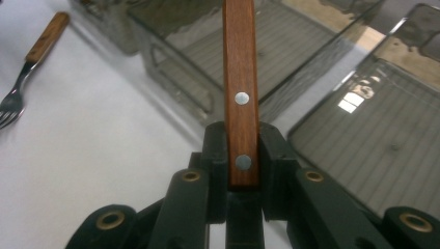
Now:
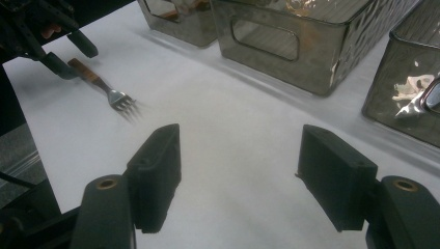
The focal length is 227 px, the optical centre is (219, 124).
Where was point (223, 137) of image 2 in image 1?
[120, 184]
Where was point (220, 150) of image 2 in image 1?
[112, 201]
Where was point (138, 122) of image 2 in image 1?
[24, 146]
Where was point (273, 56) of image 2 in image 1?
[191, 100]
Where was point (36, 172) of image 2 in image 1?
out of view
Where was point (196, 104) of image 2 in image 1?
[101, 133]
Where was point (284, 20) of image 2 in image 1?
[200, 77]
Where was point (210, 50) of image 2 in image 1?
[135, 60]
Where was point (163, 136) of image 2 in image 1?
on the gripper
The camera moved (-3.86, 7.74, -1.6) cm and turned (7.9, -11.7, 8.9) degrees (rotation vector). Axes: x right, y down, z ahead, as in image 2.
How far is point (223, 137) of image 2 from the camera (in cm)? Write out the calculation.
In image 1: (120, 184)
Lens distortion: small
Corrected for the turn = (120, 184) rotated by (-7.9, 11.7, -8.9) degrees = (180, 225)
Parallax in y = 225 − 137 = 88 px
Pixels from centre = 225 − 124 = 101 px
Depth = (focal length × move down − pixels from centre × move ahead) ÷ parallax = (227 × 7.74 − 101 × (-1.6)) ÷ 88 = (1756.98 − (-161.6)) ÷ 88 = 1918.58 ÷ 88 = 21.8 cm
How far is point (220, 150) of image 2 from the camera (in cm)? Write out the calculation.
In image 1: (112, 201)
Lens distortion: small
Corrected for the turn = (112, 201) rotated by (-7.9, 11.7, -8.9) degrees = (175, 244)
Parallax in y = 244 − 150 = 94 px
Pixels from centre = 244 − 124 = 120 px
Depth = (focal length × move down − pixels from centre × move ahead) ÷ parallax = (227 × 7.74 − 120 × (-1.6)) ÷ 94 = (1756.98 − (-192)) ÷ 94 = 1948.98 ÷ 94 = 20.7 cm
